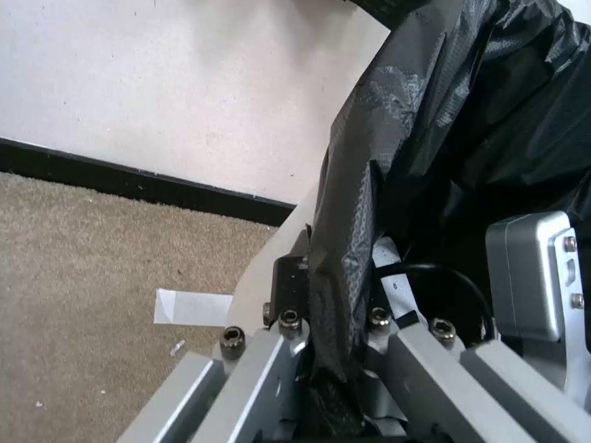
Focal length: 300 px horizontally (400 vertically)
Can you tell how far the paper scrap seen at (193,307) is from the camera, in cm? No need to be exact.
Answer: Approximately 53 cm.
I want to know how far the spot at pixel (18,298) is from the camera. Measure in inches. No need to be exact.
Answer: Approximately 17 in.
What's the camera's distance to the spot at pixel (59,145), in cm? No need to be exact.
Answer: Approximately 52 cm.
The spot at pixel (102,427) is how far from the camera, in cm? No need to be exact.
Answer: Approximately 39 cm.
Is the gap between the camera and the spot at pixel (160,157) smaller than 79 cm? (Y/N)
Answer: Y.
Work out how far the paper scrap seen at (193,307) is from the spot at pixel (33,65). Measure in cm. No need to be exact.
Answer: Approximately 36 cm.
